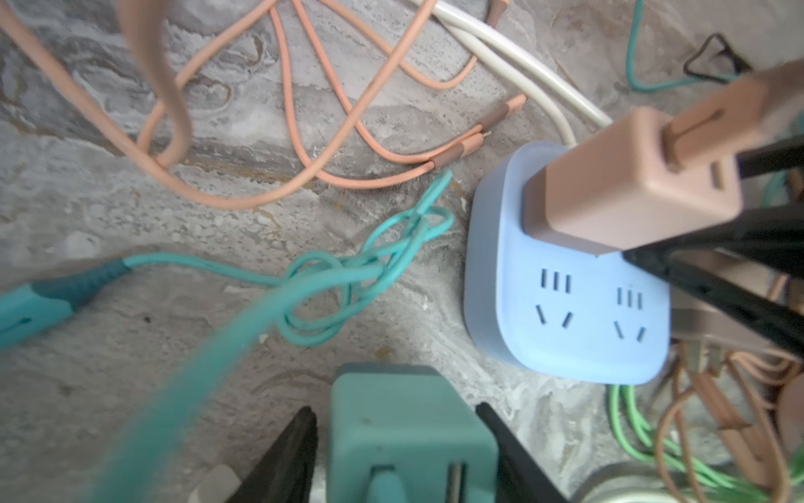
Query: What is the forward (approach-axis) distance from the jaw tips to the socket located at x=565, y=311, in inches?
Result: ~1.3 inches
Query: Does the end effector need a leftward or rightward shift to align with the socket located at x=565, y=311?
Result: right
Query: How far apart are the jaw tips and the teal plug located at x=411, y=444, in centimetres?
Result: ~3.3 centimetres
